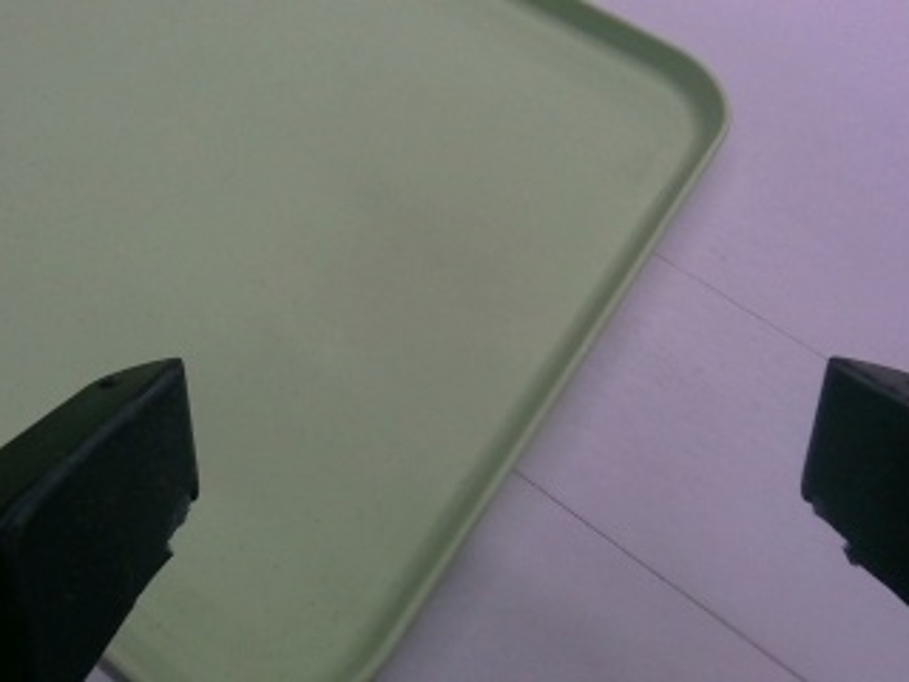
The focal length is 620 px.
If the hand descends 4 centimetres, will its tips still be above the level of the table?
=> yes
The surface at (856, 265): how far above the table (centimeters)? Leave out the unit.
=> 0.0
